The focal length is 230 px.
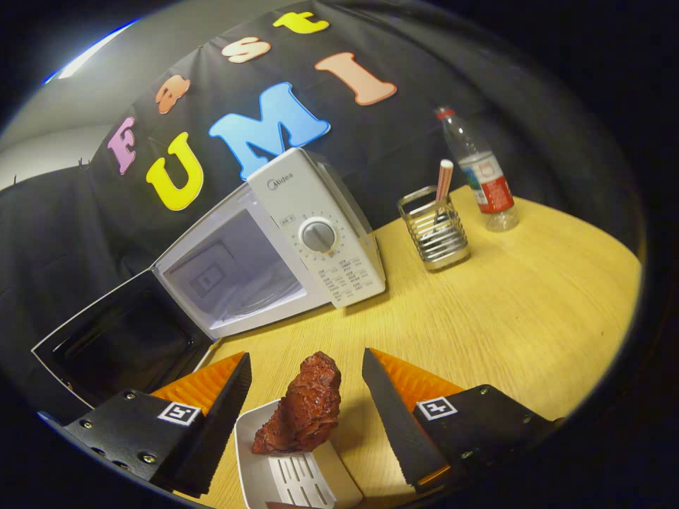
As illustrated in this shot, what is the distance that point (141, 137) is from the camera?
0.65 metres

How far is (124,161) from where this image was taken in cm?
68.6

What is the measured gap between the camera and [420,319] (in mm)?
251

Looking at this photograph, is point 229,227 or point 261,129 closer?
point 229,227

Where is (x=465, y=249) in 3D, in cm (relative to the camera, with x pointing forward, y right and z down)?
(29.9, 18.2, -0.9)

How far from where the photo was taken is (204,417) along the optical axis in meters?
0.06

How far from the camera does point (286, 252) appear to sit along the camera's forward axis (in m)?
0.31

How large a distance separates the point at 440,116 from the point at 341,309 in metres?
0.36

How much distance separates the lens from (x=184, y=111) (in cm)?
61.3

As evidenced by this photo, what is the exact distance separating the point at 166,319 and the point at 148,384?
16.8 cm

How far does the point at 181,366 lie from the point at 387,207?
0.70 meters

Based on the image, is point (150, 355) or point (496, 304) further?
point (150, 355)

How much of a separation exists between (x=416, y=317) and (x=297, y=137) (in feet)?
2.22

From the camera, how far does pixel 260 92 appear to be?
0.59 meters

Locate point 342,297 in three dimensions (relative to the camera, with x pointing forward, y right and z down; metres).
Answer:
(0.328, 0.005, 0.070)

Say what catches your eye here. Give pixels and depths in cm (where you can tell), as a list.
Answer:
- small white tray [271, 467]
- plastic bottle [479, 173]: 25.9 cm
- food [302, 413]
- white microwave [300, 232]: 27.8 cm
- metal wire holder [435, 237]
- wooden table [518, 318]

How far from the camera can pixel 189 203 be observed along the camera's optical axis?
0.75 metres

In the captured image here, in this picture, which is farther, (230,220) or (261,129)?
(261,129)
